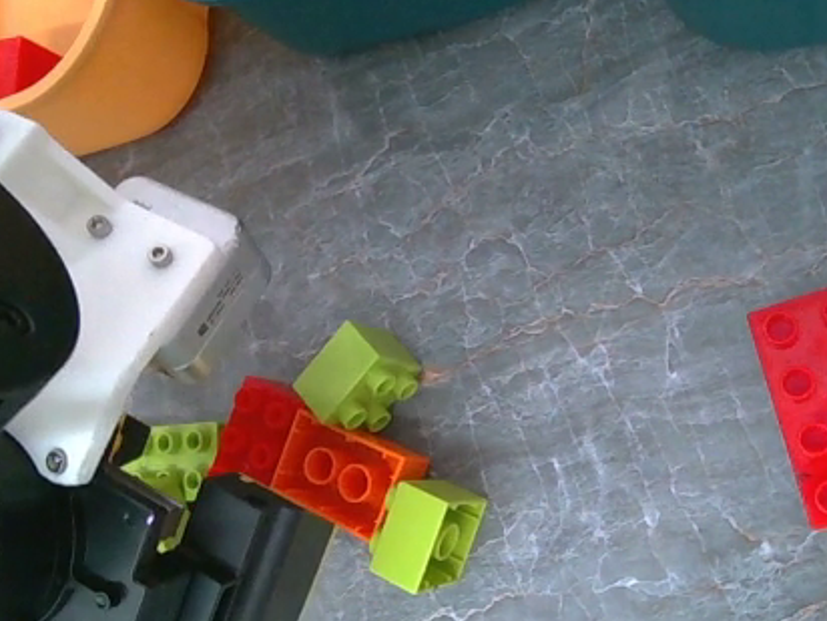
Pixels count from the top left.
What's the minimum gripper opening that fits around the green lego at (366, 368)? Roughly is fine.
Just about 0.04 meters.

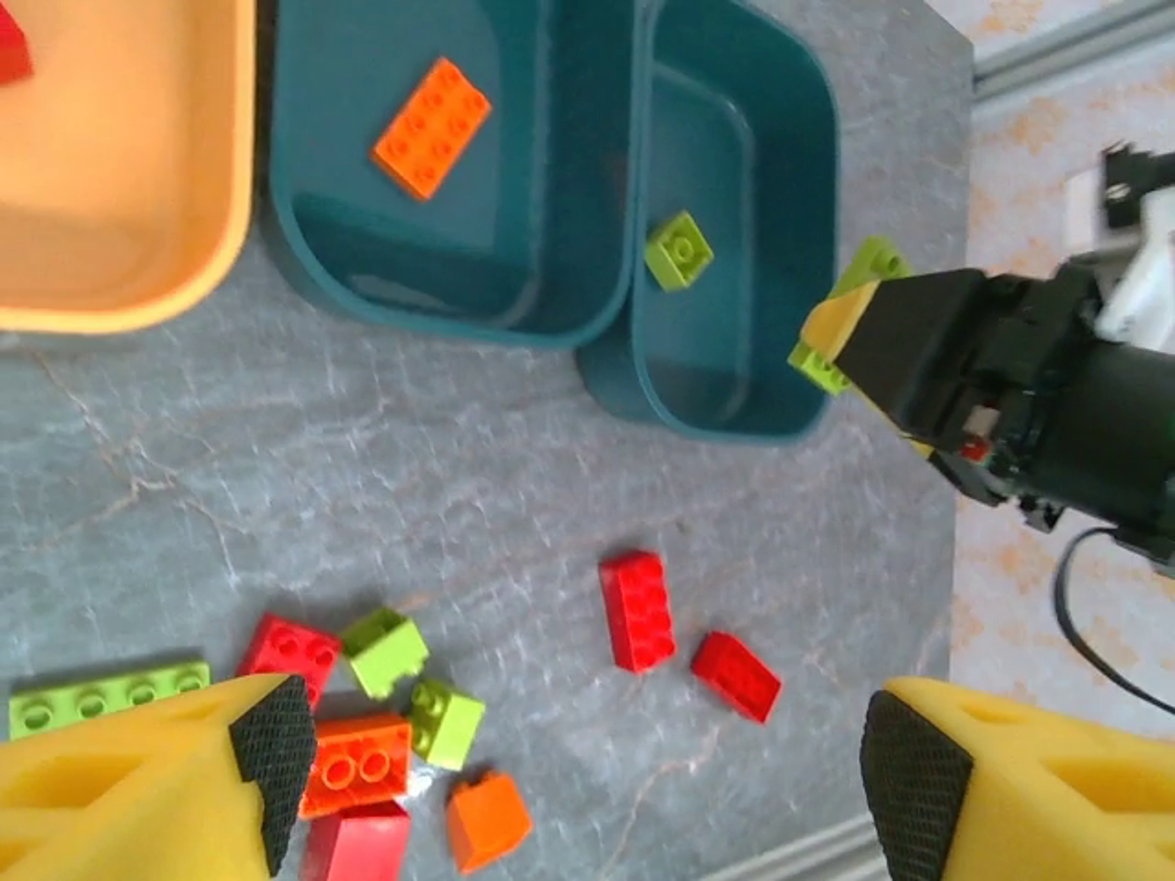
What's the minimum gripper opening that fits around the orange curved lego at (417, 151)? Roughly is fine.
Just about 0.03 meters.

